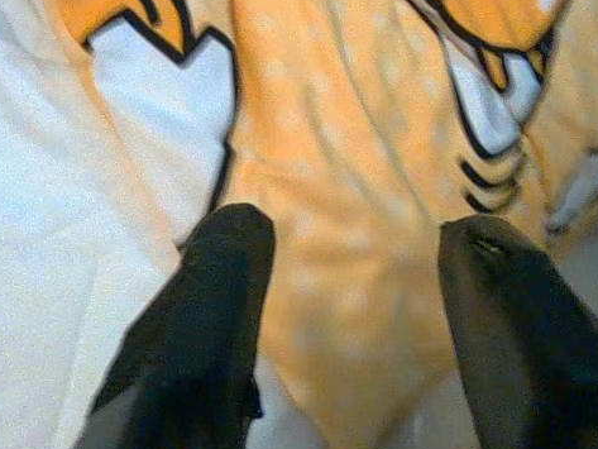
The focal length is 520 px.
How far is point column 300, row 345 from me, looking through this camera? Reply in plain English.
Around 252 mm.
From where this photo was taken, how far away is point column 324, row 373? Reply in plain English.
I'd estimate 256 mm.
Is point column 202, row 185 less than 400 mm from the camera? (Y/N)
Y
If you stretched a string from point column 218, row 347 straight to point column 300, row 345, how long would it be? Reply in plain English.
Estimated: 193 mm.
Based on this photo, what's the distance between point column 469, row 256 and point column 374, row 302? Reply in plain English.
Roughly 174 mm in a straight line.
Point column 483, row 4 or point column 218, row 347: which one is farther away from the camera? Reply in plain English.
I'd go with point column 483, row 4.
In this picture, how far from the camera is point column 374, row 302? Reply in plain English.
I'd estimate 254 mm.
